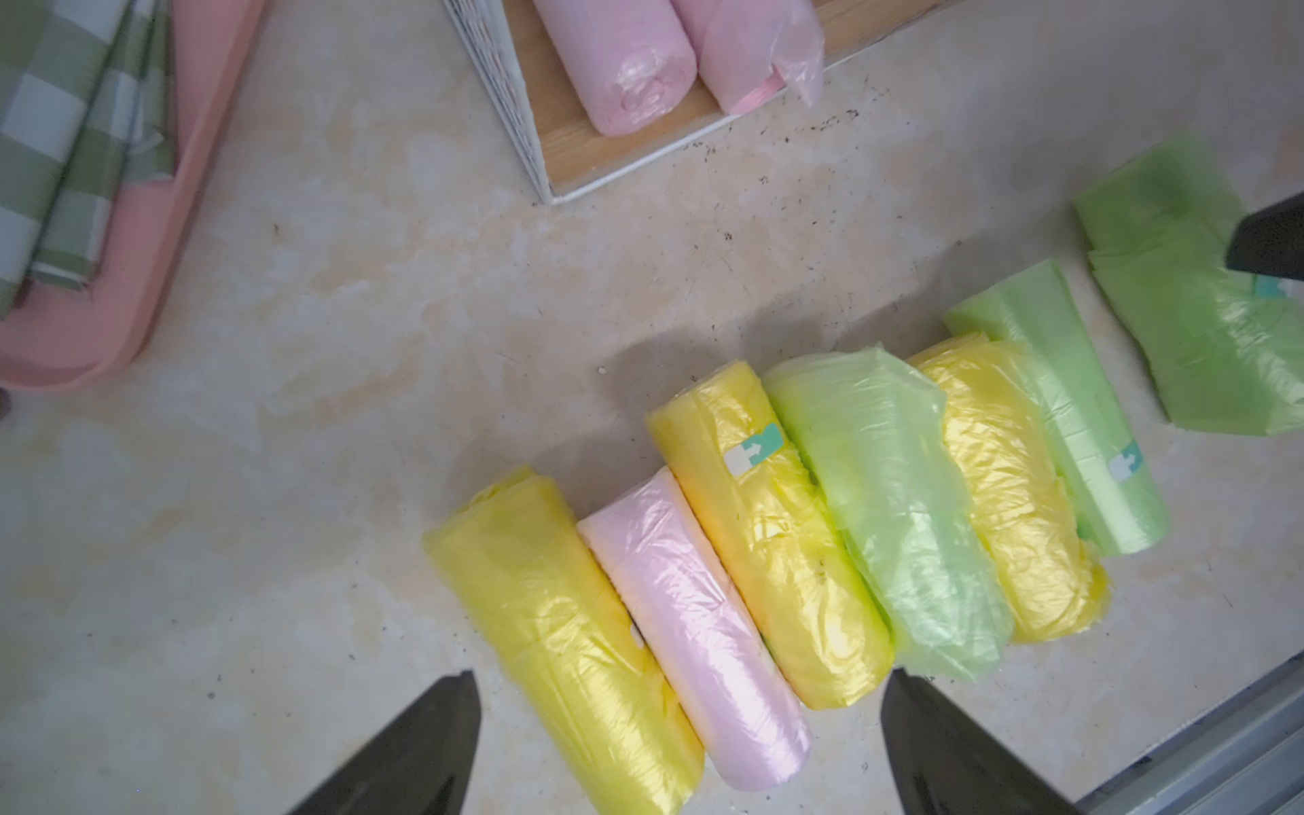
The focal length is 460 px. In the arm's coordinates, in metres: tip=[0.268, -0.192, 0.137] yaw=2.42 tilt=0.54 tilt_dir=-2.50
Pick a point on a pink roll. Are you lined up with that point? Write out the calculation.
Pink roll: at (649, 545)
Where the gripper would land: (641, 584)
Error right in the image ≈ 0.003 m
Error up in the image ≈ 0.015 m
Image right, in the arm's axes = (cos(yaw), sin(yaw)) = (cos(2.42), sin(2.42)) = (-0.751, 0.661)
Image up, in the arm's axes = (-sin(yaw), cos(yaw)) = (-0.661, -0.751)
Move = error right × image right + error up × image up = 0.003 × (-0.751, 0.661) + 0.015 × (-0.661, -0.751) = (-0.012, -0.009) m
Goal = tip + move = (0.268, -0.192) + (-0.012, -0.009) = (0.256, -0.201) m
Length of the move = √((-0.012)² + (-0.009)²) = 0.015 m
Lined up (within 0.02 m)? 0.015 < 0.02, so yes
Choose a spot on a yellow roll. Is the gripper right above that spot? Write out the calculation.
Yellow roll: at (509, 553)
Where the gripper would land: (641, 584)
Error right in the image ≈ -0.049 m
Error up in the image ≈ 0.013 m
Image right, in the arm's axes = (cos(yaw), sin(yaw)) = (cos(2.42), sin(2.42)) = (-0.751, 0.661)
Image up, in the arm's axes = (-sin(yaw), cos(yaw)) = (-0.661, -0.751)
Move = error right × image right + error up × image up = -0.049 × (-0.751, 0.661) + 0.013 × (-0.661, -0.751) = (0.028, -0.042) m
Goal = tip + move = (0.268, -0.192) + (0.028, -0.042) = (0.296, -0.234) m
Length of the move = √(0.028² + (-0.042)²) = 0.050 m
Lined up (within 0.02 m)? 0.050 ≥ 0.02, so no
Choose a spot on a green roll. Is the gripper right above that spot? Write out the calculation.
Green roll: at (1025, 310)
Where the gripper would land: (641, 584)
Error right in the image ≈ 0.168 m
Error up in the image ≈ 0.107 m
Image right, in the arm's axes = (cos(yaw), sin(yaw)) = (cos(2.42), sin(2.42)) = (-0.751, 0.661)
Image up, in the arm's axes = (-sin(yaw), cos(yaw)) = (-0.661, -0.751)
Move = error right × image right + error up × image up = 0.168 × (-0.751, 0.661) + 0.107 × (-0.661, -0.751) = (-0.197, 0.031) m
Goal = tip + move = (0.268, -0.192) + (-0.197, 0.031) = (0.071, -0.161) m
Length of the move = √((-0.197)² + 0.031²) = 0.199 m
Lined up (within 0.02 m)? 0.199 ≥ 0.02, so no
